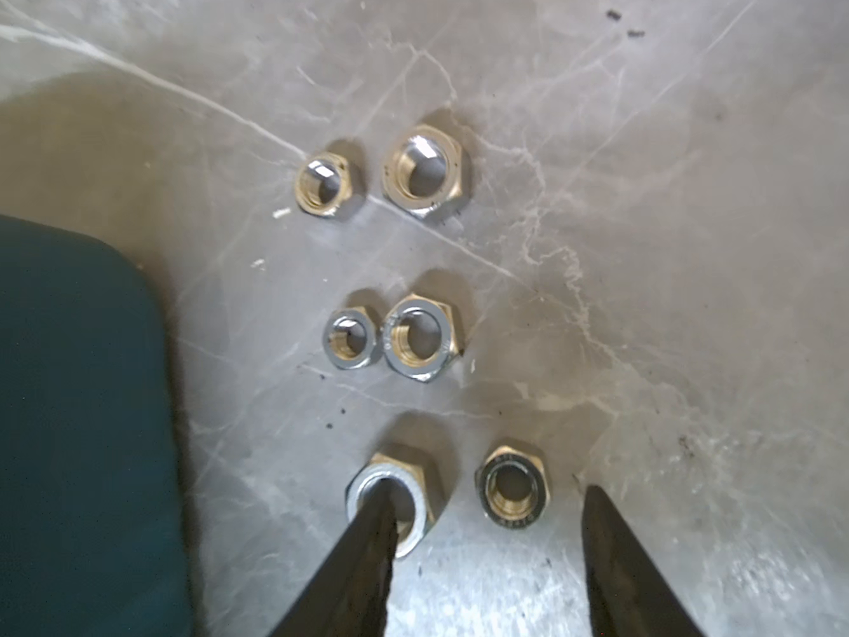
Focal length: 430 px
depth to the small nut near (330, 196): 14.1cm
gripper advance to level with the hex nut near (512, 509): 1.3cm
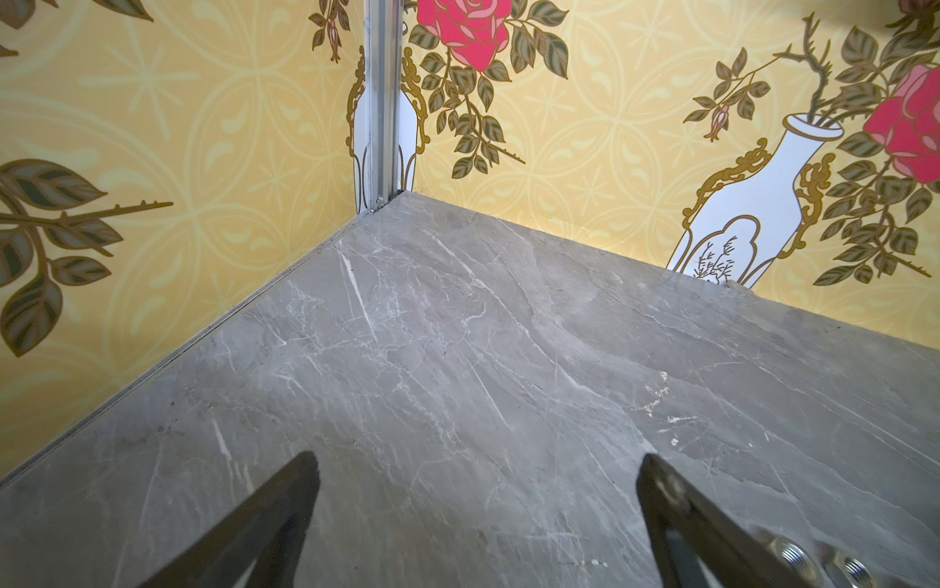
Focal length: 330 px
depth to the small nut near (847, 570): 19.8cm
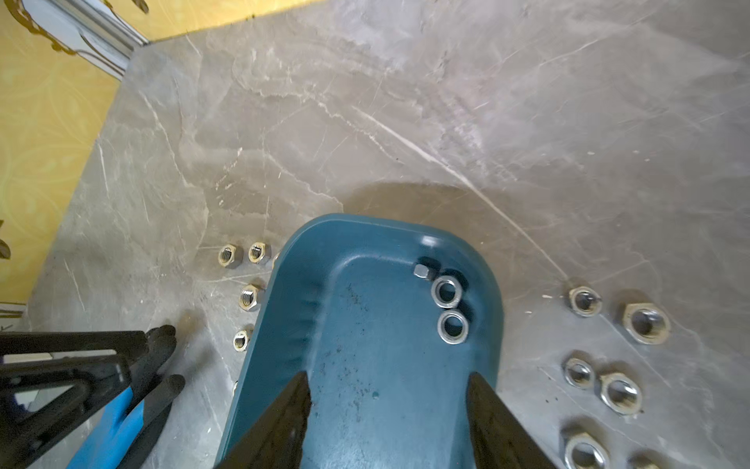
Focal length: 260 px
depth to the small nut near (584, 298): 18.6cm
